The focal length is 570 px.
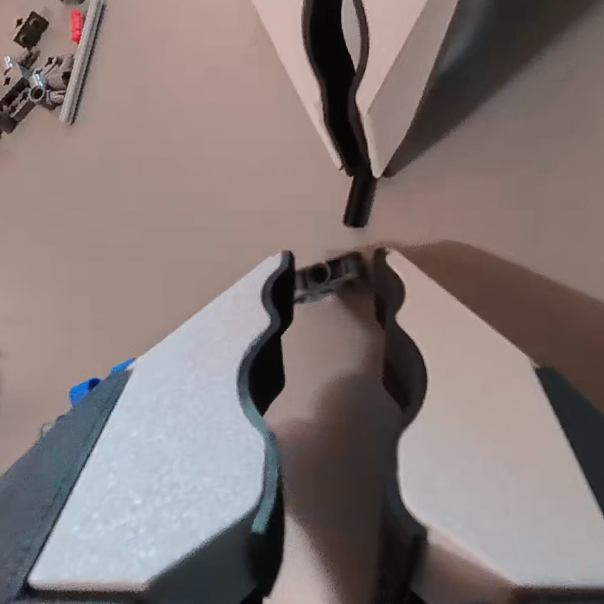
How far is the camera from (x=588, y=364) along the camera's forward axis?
123mm

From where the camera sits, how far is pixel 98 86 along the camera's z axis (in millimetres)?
234

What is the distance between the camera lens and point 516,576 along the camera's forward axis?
0.061 meters

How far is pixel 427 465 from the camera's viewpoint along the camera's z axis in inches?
2.98

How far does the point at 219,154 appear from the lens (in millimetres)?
194

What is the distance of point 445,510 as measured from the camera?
6.9 centimetres

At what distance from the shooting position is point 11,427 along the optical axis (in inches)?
8.35

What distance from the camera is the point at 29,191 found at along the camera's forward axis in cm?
24.1

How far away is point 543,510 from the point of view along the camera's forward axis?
68 millimetres
